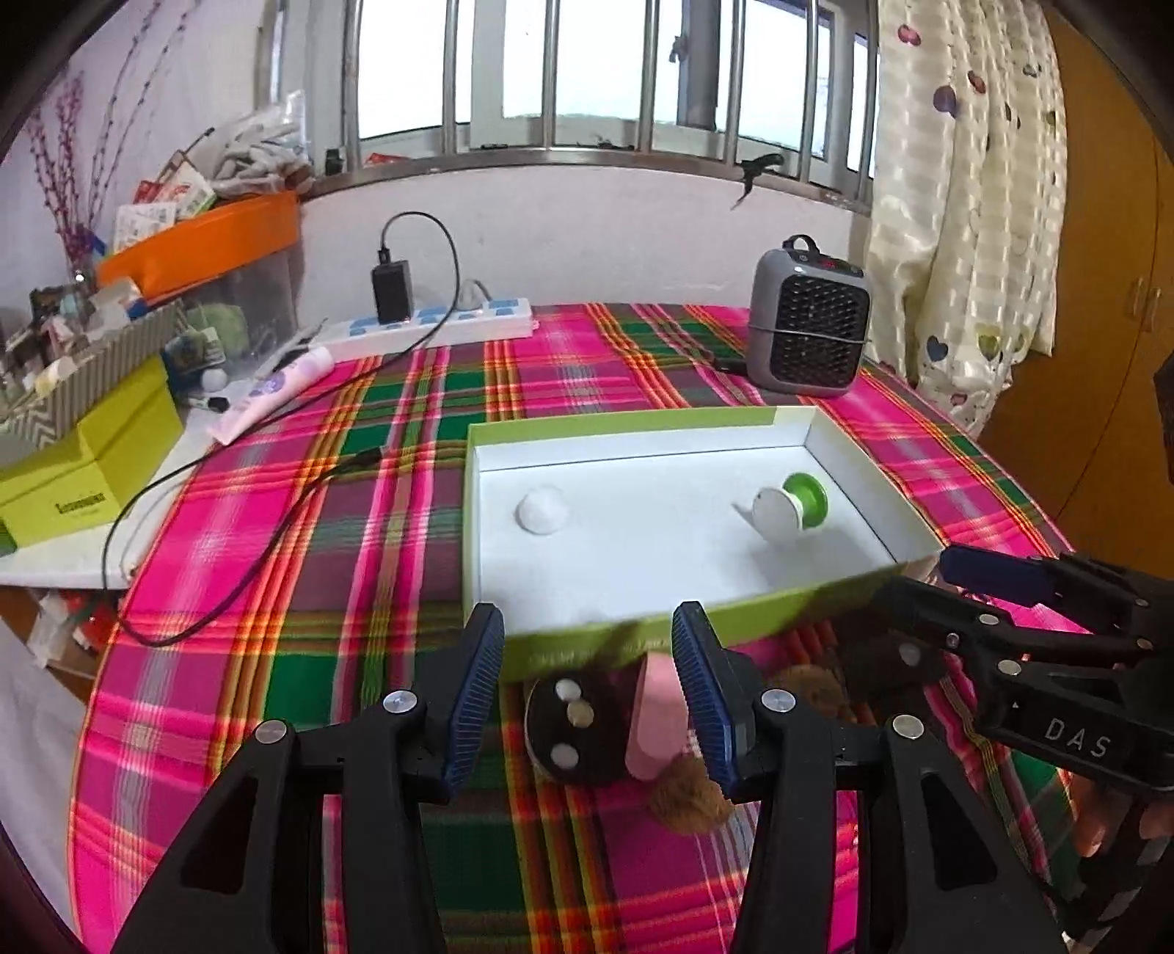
[request] If the image were flipped only top to bottom, which side of the white ball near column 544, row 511 would the tube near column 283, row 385 be on, right or left?
[reply] Left.
[request] Counting pixel columns from the left edge, does the white ball sit in a higher-numbered column than the tube?
[reply] Yes.
[request] If a sonar at the camera pinged, whose echo would come back first, the tube or the white ball?
[reply] The white ball.
[request] If a lamp at the camera lit two equally pale objects, which would get less light, the tube or the white ball?
[reply] The tube.
